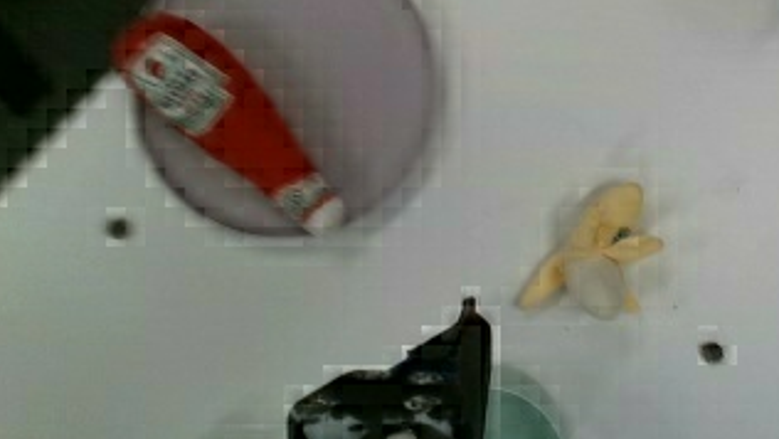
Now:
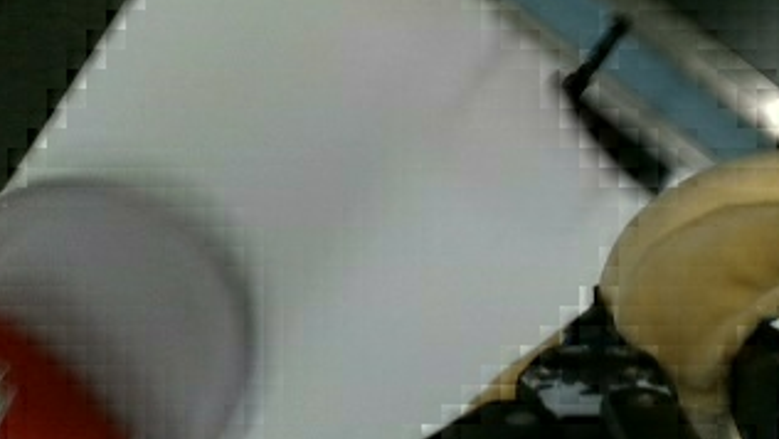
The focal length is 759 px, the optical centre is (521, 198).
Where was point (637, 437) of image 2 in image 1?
on the gripper
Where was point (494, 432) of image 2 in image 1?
on the gripper
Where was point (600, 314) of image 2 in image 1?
on the gripper
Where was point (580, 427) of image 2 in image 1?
on the gripper
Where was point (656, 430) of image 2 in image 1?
on the gripper
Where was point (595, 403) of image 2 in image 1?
on the gripper
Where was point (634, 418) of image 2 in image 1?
on the gripper
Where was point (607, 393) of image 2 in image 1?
on the gripper
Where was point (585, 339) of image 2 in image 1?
on the gripper
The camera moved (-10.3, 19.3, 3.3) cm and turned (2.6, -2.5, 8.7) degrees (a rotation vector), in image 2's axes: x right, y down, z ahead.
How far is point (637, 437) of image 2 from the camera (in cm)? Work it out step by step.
Same point in image 1: it moves with the camera, so can't triangulate
Depth by eye ≈ 9.9 cm
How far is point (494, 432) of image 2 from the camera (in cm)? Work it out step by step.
Same point in image 1: it moves with the camera, so can't triangulate
Depth by eye ≈ 10.2 cm
